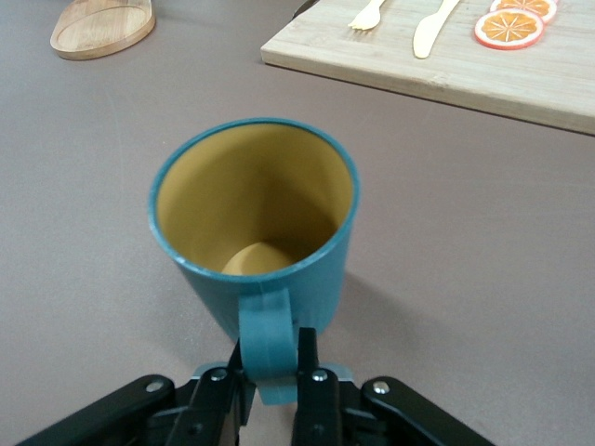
<question>Can you tell me whether point 33,228 or the loop handle at 263,340 is closer to the camera?</question>
<answer>the loop handle at 263,340</answer>
<question>Give me the range from the camera to point 405,343. Give it in centimetres. Round it.</question>
<answer>19 cm</answer>
<question>What's the distance to point 309,323 from the camera position, in centimetres? Round it.</question>
<answer>16 cm</answer>
<question>Give me the depth of point 482,312. Give it in centimetres. Round it.</question>
<answer>20 cm</answer>
<question>I need the actual distance from the loop handle at 263,340 to point 338,391, not the on-screen one. Give it in centimetres. Round it.</question>
<answer>3 cm</answer>
<question>is point 338,391 behind point 112,257 depth-wise
True or false?</question>
<answer>false</answer>
